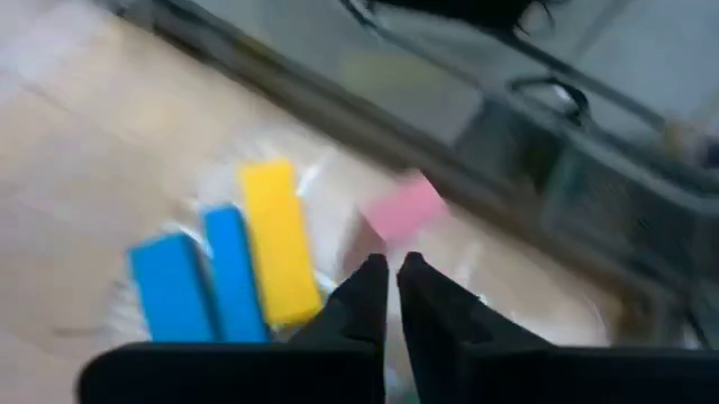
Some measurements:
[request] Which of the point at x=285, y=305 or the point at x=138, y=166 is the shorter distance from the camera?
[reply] The point at x=285, y=305.
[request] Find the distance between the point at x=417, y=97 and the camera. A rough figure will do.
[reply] Roughly 20cm.
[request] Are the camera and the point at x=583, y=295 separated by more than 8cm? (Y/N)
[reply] Y.
